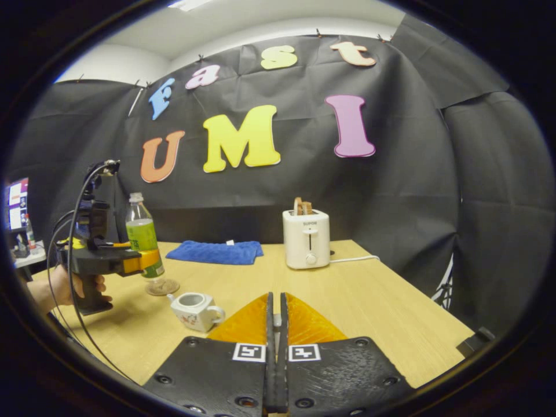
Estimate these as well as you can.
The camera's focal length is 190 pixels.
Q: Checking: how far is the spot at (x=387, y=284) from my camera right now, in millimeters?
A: 327 millimeters.
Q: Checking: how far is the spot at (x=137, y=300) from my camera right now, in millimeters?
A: 269 millimeters.
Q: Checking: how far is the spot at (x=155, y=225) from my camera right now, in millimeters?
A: 832 millimeters.
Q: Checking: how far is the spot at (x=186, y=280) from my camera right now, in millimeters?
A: 415 millimeters.
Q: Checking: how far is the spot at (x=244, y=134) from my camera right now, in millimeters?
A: 728 millimeters.
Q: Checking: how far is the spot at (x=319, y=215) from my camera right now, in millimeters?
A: 486 millimeters.
